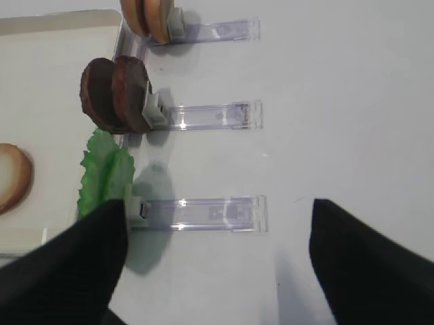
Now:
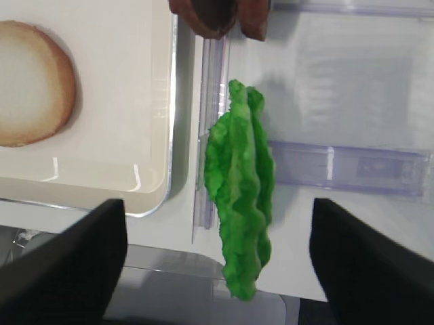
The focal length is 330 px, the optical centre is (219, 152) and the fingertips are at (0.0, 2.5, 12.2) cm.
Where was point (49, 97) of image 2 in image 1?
[10, 181]
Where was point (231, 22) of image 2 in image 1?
[124, 127]
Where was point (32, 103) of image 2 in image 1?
out of view
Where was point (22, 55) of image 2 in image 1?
[2, 158]
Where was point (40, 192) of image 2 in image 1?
out of view
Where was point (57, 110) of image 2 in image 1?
[11, 189]
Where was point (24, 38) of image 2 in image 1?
[7, 150]
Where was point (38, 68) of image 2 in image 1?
[9, 164]
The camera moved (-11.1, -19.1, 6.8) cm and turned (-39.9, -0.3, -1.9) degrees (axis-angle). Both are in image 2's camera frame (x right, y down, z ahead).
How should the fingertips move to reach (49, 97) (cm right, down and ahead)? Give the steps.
Same point in image 1: (10, 181)
Lens distortion: small
Corrected for the turn = (10, 181) rotated by (39.9, 0.3, 1.9) degrees = (-30, -87)
Disparity in y = -87 - 97 = -184 px
Pixels from centre = -87 - 152 = -239 px
Depth = (focal length × move down - pixels from centre × move ahead) / disparity = (330 × (-19.1) - (-239) × 6.8) / (-184) = (-6303 - (-1625.2)) / (-184) = -4677.8 / (-184) = 25.4 cm
Right of the camera ≈ -12.9 cm
Down from the camera ≈ -4.2 cm
From the fingertips = (right, down, depth) - fingertips = (-12.9, -4.2, 25.4) - (0.0, 2.5, 12.2) = (-12.9, -6.7, 13.2) cm
Between the fingers? no
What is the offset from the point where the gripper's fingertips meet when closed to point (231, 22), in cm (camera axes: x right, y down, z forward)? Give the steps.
Same point in image 1: (124, 127)
Lens distortion: small
Corrected for the turn = (124, 127) rotated by (39.9, 0.3, 1.9) degrees = (95, -174)
Disparity in y = -174 - 22 = -196 px
Pixels from centre = -174 - 152 = -326 px
Depth = (focal length × move down - pixels from centre × move ahead) / disparity = (330 × (-19.1) - (-326) × 6.8) / (-196) = (-6303 - (-2216.8)) / (-196) = -4086.2 / (-196) = 20.8 cm
Right of the camera = (x - centre x) × depth / focal length = (231 - 219) × 20.8 / 330 = 0.8 cm
Down from the camera = (y - centre y) × depth / focal length = (22 - 152) × 20.8 / 330 = -8.2 cm
From the fingertips = (right, down, depth) - fingertips = (0.8, -8.2, 20.8) - (0.0, 2.5, 12.2) = (0.8, -10.7, 8.6) cm
Between the fingers? no
